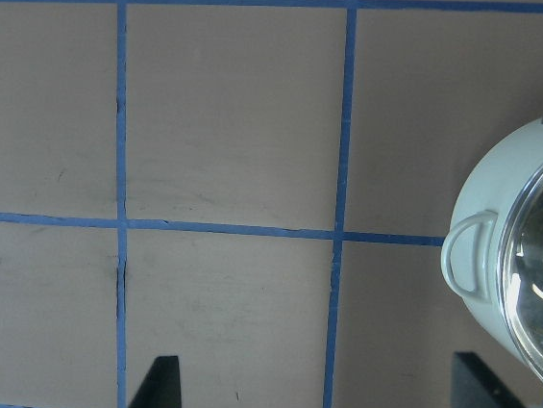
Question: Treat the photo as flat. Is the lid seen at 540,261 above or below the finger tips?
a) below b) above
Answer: b

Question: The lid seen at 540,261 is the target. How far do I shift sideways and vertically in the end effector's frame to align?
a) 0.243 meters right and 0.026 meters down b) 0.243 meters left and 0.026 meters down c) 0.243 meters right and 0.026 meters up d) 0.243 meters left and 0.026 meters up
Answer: a

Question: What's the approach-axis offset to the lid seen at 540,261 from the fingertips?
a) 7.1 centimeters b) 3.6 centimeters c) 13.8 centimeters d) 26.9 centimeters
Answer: d

